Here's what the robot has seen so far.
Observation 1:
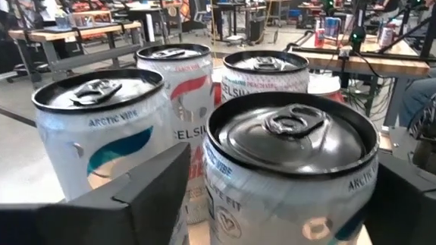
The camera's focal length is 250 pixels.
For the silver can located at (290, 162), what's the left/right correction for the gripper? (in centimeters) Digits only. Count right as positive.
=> +0.5
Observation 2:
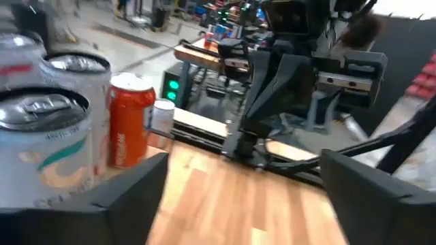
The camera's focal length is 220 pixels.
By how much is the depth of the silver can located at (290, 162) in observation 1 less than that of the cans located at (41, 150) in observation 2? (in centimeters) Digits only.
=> 6.6
